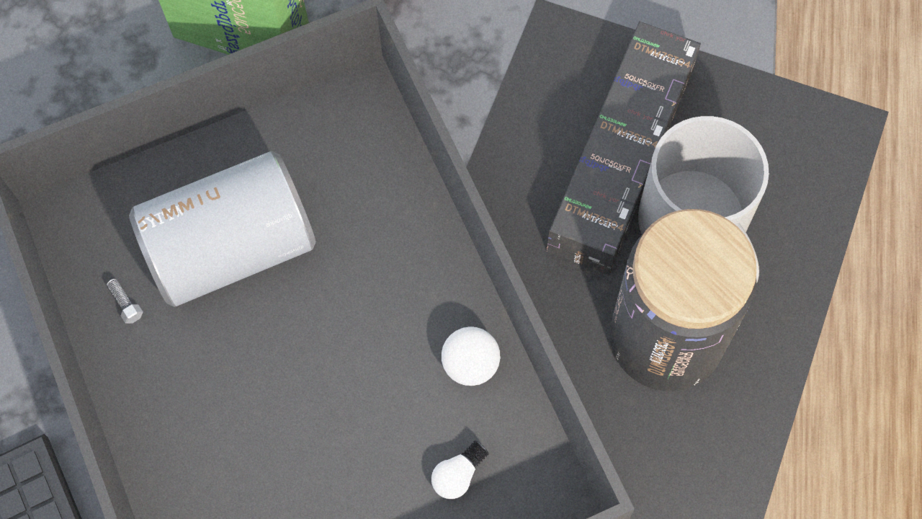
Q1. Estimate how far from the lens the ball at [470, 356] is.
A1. roughly 95.1cm

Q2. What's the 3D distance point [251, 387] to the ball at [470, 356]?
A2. roughly 15.7cm

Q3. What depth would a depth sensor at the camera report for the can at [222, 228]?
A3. roughly 95.1cm

